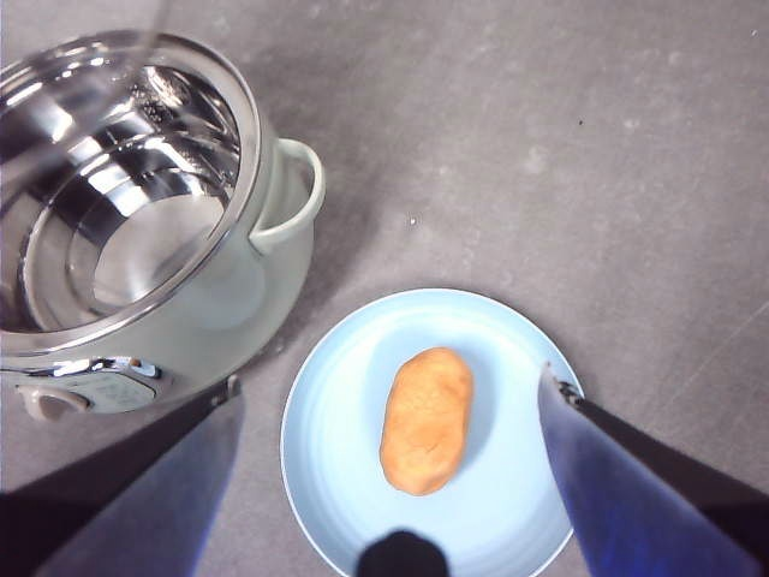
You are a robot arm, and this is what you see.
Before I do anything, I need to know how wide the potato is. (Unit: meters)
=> 0.051 m
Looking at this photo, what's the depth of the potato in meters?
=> 0.321 m
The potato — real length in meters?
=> 0.091 m
